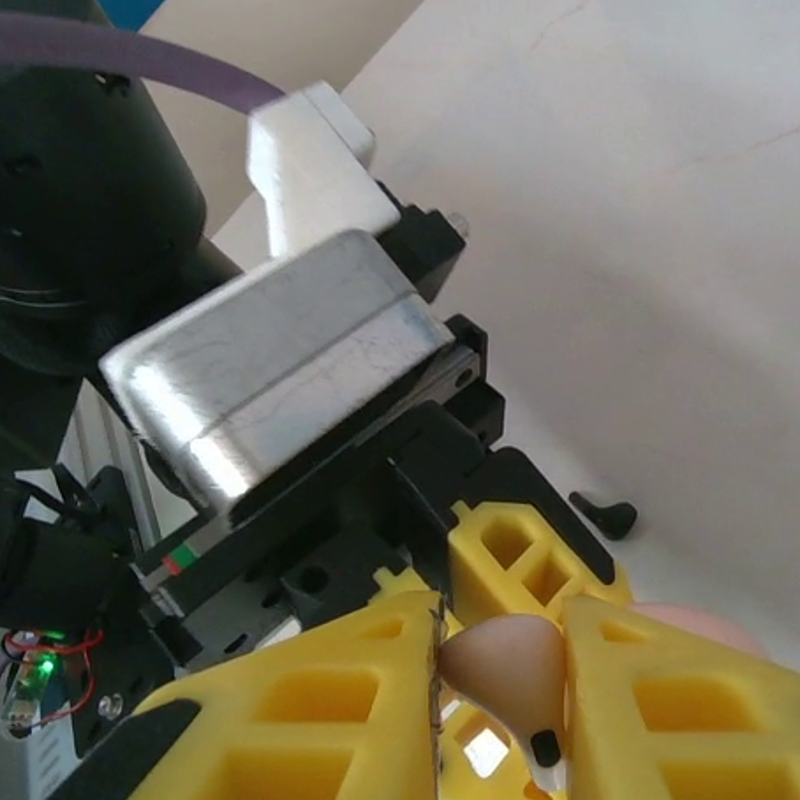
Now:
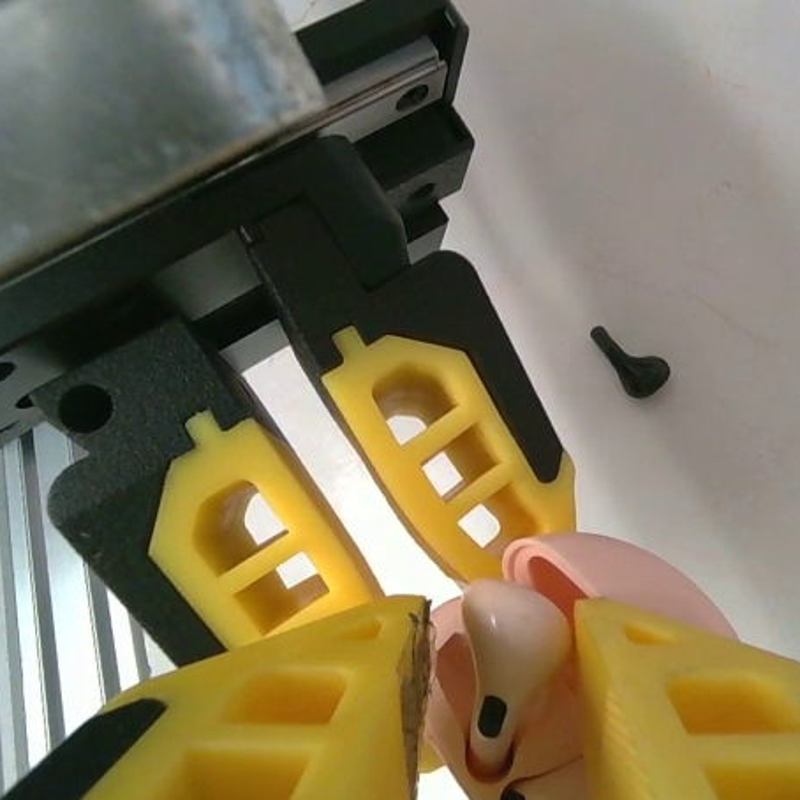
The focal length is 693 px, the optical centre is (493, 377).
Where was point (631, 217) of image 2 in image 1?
[578, 398]
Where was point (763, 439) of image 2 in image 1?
[728, 544]
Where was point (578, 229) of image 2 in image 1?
[541, 420]
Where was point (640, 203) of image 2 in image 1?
[582, 385]
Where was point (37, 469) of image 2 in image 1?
hidden
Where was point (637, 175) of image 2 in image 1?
[573, 365]
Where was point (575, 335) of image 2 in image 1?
hidden
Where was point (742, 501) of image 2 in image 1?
[727, 602]
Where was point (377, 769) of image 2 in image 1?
on the gripper
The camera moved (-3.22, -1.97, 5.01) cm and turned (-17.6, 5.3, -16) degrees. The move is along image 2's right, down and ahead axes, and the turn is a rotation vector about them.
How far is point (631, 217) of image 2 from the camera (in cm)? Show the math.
Same point in image 1: (578, 398)
Lens distortion: small
Without the rotation = (578, 398) rotated by (17.6, -5.3, 16) degrees = (537, 198)
Disparity in x = 537 − 631 = -94 px
Pixels from centre = 537 − 493 = 44 px
Depth = (focal length × move right − pixels from centre × move ahead) ÷ disparity = (693 × (-3.22) − 44 × 5.01) ÷ (-94) = (-2231.46 − 220.44) ÷ (-94) = -2451.9 ÷ (-94) = 26.1 cm
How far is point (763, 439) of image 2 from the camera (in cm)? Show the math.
Same point in image 1: (728, 544)
Lens distortion: small
Without the rotation = (728, 544) rotated by (17.6, -5.3, 16) degrees = (629, 375)
Disparity in x = 629 − 763 = -134 px
Pixels from centre = 629 − 493 = 136 px
Depth = (focal length × move right − pixels from centre × move ahead) ÷ disparity = (693 × (-3.22) − 136 × 5.01) ÷ (-134) = (-2231.46 − 681.36) ÷ (-134) = -2912.82 ÷ (-134) = 21.7 cm
